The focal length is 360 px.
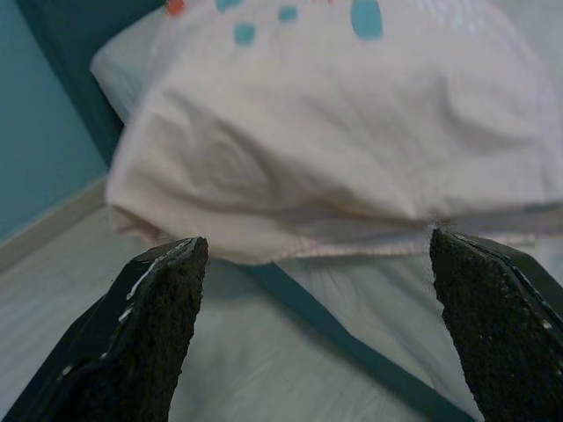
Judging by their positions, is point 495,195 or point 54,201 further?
point 54,201

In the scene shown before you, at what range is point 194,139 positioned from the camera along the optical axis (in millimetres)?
267

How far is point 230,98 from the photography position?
0.256m

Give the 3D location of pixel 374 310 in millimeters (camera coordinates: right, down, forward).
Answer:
(106, 117, 417)

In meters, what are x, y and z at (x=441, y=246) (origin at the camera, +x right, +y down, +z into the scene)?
(0.045, 0.010, 0.100)

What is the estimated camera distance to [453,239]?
9.3 cm

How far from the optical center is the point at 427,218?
0.882 feet

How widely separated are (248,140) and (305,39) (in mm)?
85

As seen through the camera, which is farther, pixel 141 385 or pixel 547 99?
pixel 547 99

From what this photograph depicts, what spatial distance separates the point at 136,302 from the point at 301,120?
0.690 ft

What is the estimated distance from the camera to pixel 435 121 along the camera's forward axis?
253mm

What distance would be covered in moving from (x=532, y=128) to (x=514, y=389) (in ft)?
0.794

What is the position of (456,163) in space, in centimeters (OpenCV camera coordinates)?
(12.6, -3.5, 25.7)

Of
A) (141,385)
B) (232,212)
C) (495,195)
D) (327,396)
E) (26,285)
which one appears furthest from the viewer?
(26,285)

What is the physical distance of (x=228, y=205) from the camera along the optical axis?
31.4 centimetres

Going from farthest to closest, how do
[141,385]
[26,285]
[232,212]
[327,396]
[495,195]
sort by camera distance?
[26,285]
[327,396]
[232,212]
[495,195]
[141,385]

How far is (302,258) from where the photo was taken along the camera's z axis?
1.433 feet

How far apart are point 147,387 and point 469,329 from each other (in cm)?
7.1

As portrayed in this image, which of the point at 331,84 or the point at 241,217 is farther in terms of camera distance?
the point at 241,217

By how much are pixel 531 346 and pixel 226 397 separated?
25.41 inches

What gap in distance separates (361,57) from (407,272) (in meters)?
0.206

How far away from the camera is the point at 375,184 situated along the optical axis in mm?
264

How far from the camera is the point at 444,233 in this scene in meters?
0.099
